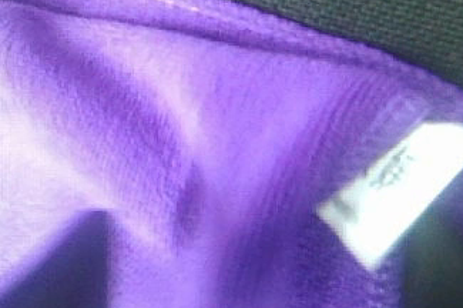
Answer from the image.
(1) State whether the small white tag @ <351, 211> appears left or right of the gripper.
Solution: That's right.
